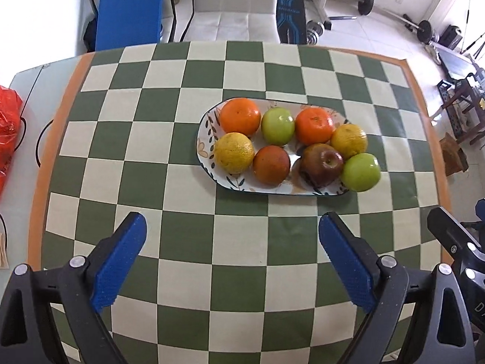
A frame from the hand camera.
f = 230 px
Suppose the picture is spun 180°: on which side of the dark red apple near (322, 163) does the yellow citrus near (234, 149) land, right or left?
right

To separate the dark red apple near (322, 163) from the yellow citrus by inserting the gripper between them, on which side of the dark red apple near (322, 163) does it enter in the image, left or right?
left

